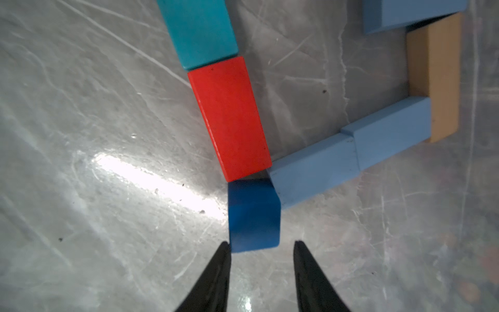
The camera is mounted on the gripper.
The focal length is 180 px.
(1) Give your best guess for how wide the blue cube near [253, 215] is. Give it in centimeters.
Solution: 2.9 centimetres
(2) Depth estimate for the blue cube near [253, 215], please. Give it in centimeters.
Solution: 9.5 centimetres
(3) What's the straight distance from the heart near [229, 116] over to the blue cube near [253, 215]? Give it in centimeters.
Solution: 5.2 centimetres
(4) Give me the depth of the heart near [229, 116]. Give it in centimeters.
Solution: 9.5 centimetres
